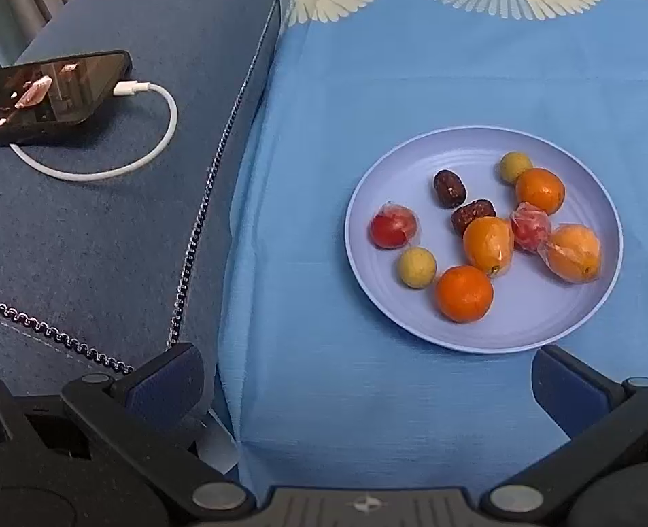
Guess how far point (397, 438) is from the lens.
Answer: Approx. 0.294 metres
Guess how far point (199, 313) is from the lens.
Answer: Approx. 0.326 metres
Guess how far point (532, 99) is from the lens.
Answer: Approx. 0.436 metres
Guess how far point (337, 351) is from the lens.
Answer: Approx. 0.330 metres
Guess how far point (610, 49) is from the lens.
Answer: Approx. 0.454 metres
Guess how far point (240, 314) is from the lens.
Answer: Approx. 0.343 metres
